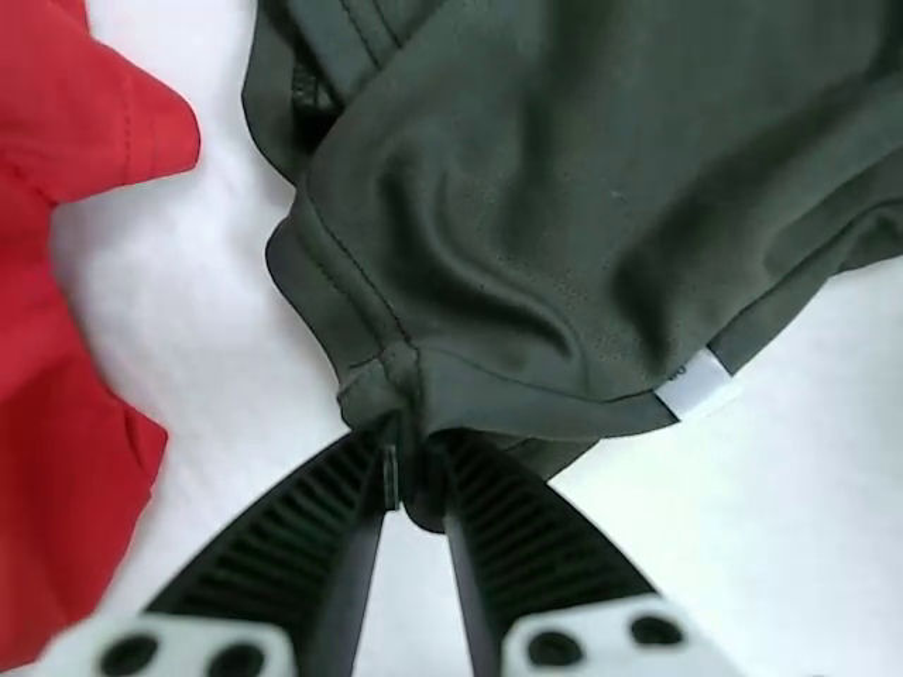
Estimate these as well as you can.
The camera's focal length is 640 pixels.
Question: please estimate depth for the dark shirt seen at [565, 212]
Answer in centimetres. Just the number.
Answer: 15.4

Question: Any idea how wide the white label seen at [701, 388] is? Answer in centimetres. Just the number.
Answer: 1.7

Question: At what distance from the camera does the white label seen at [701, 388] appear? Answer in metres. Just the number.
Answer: 0.164

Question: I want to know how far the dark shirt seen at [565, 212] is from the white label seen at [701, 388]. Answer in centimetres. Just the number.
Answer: 5.8

